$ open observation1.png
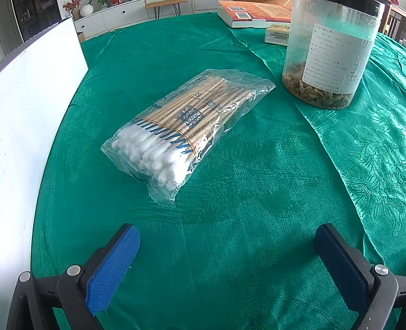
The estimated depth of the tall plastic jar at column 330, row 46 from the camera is 121 millimeters.
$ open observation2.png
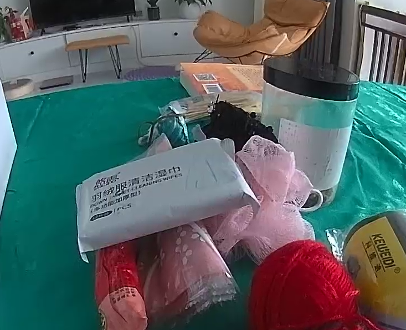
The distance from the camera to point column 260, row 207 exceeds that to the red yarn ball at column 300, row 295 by 69 millimeters.
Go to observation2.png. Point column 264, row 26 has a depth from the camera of 2062 millimeters.
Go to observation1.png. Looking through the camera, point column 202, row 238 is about 111 millimeters away.
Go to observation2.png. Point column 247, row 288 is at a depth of 219 millimeters.
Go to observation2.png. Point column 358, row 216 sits 296 millimeters from the camera.
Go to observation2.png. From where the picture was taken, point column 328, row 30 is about 2482 millimeters away.
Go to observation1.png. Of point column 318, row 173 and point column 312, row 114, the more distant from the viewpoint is point column 312, row 114.
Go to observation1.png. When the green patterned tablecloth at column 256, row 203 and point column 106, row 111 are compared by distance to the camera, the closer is the green patterned tablecloth at column 256, row 203.
